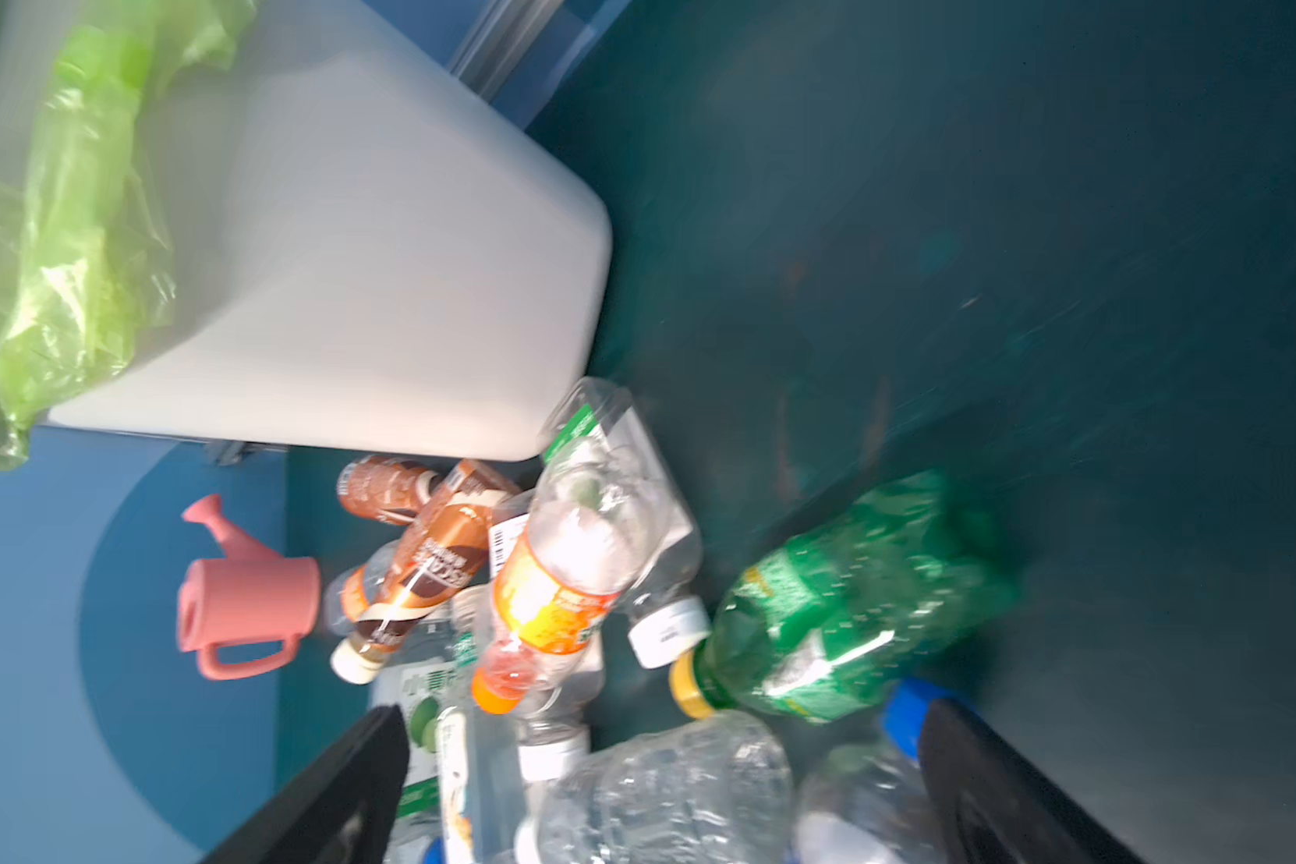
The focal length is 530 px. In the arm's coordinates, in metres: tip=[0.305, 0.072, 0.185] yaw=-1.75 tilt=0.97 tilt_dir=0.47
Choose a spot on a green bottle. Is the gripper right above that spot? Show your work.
Green bottle: at (882, 586)
Going straight down, the gripper lands at: (879, 650)
Gap right in the picture: about 0.004 m
Gap up in the picture: about 0.021 m
Picture right, in the arm's axes = (cos(yaw), sin(yaw)) = (cos(-1.75), sin(-1.75)) = (-0.178, -0.984)
Picture up, in the arm's axes = (-sin(yaw), cos(yaw)) = (0.984, -0.178)
Move = gap right * picture right + gap up * picture up = 0.004 * (-0.178, -0.984) + 0.021 * (0.984, -0.178) = (0.020, -0.008) m
Goal = tip + move = (0.305, 0.072) + (0.020, -0.008) = (0.325, 0.064) m
Length of the move = sqrt(0.020^2 + (-0.008)^2) = 0.022 m
Lined up (within 0.02 m)? 0.022 >= 0.02, so no
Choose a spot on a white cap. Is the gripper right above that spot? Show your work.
White cap: at (669, 632)
Going straight down, the gripper lands at: (879, 650)
Gap right in the picture: about -0.101 m
Gap up in the picture: about -0.001 m
Picture right, in the arm's axes = (cos(yaw), sin(yaw)) = (cos(-1.75), sin(-1.75)) = (-0.178, -0.984)
Picture up, in the arm's axes = (-sin(yaw), cos(yaw)) = (0.984, -0.178)
Move = gap right * picture right + gap up * picture up = -0.101 * (-0.178, -0.984) + (-0.001) * (0.984, -0.178) = (0.017, 0.100) m
Goal = tip + move = (0.305, 0.072) + (0.017, 0.100) = (0.322, 0.172) m
Length of the move = sqrt(0.017^2 + 0.100^2) = 0.101 m
Lined up (within 0.02 m)? 0.101 >= 0.02, so no
